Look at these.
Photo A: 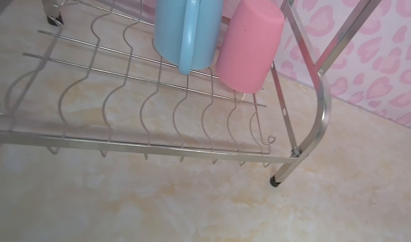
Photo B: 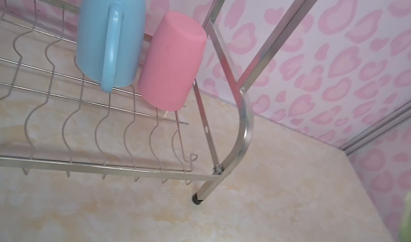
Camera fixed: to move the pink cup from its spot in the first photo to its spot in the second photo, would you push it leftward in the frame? yes
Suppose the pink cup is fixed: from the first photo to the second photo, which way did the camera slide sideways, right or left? right
